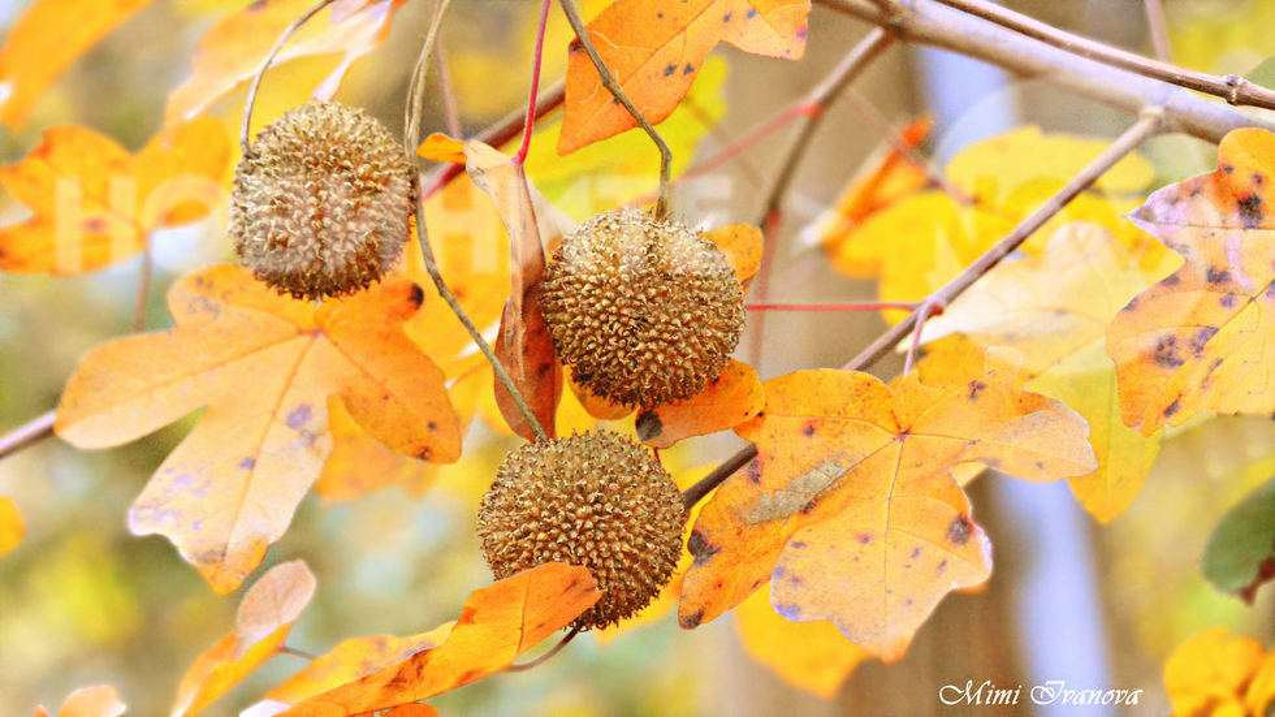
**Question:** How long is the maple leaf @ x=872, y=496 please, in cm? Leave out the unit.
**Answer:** 5.5

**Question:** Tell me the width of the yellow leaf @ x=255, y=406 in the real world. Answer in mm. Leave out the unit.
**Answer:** 56

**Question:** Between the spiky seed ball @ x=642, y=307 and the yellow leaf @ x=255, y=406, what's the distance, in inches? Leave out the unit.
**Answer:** 2.6

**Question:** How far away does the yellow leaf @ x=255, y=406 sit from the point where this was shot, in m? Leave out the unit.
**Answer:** 0.172

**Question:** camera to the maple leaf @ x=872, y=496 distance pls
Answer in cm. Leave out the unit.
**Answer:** 15.1

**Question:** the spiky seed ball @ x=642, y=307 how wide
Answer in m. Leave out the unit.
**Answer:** 0.026

